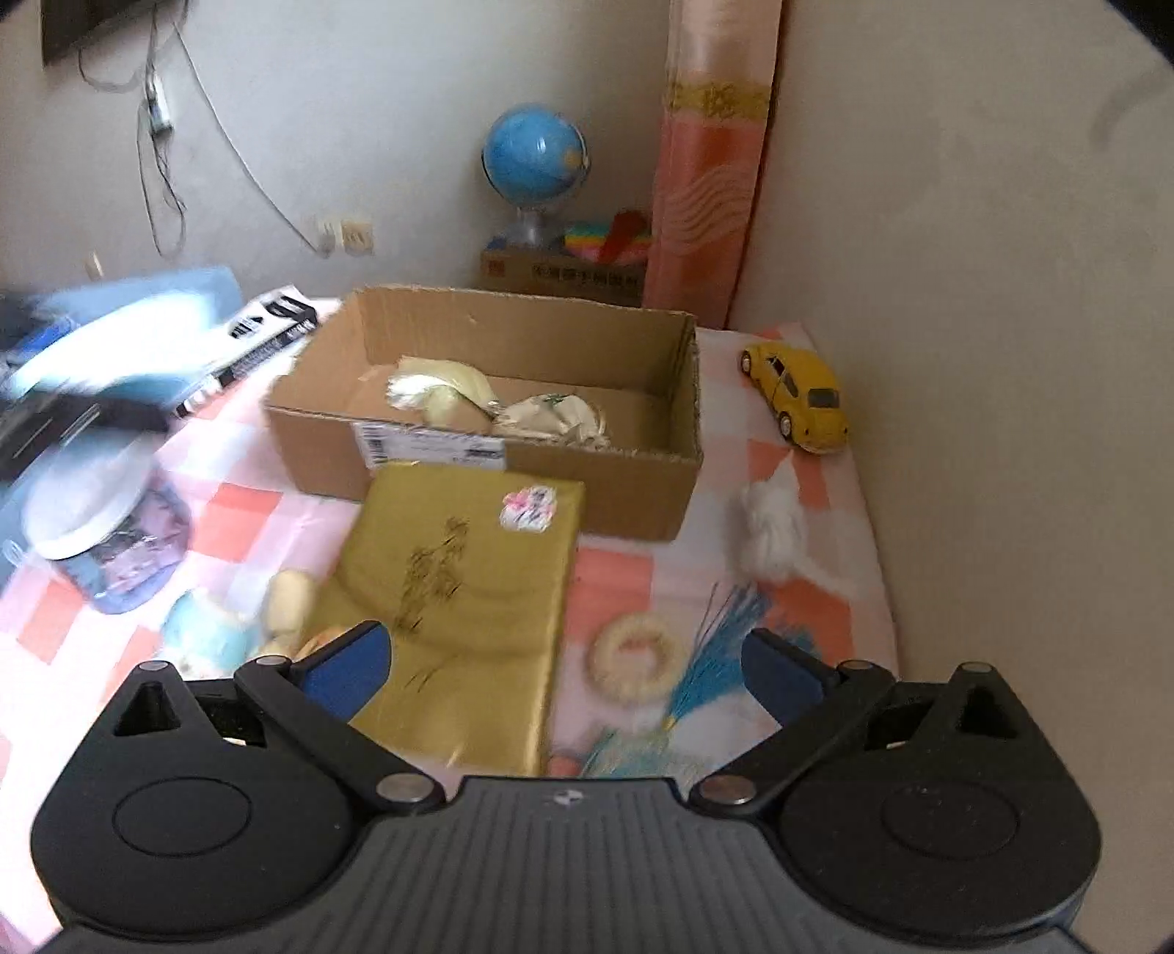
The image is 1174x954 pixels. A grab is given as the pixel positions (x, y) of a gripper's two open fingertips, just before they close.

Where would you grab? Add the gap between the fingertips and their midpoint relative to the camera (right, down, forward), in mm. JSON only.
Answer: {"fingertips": [[559, 633], [736, 687]], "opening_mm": 85, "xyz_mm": [35, 72, 240]}

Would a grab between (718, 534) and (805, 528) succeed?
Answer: Yes

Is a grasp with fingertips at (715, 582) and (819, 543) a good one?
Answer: Yes

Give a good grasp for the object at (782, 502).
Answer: [[737, 492], [789, 601]]

